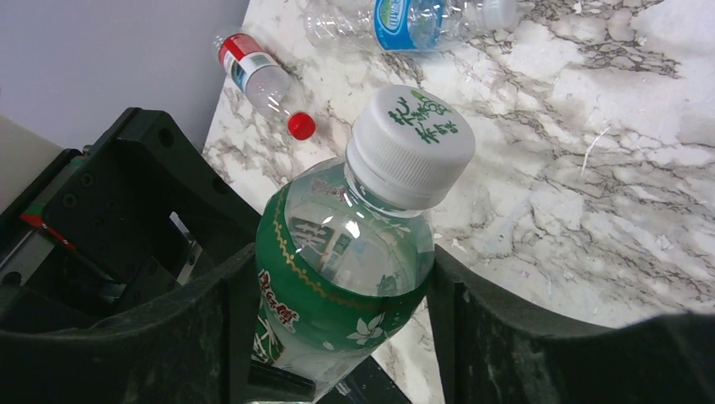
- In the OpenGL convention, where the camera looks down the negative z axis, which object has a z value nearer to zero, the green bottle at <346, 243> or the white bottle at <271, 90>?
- The green bottle.
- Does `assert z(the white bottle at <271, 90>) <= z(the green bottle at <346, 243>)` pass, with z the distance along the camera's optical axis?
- No.
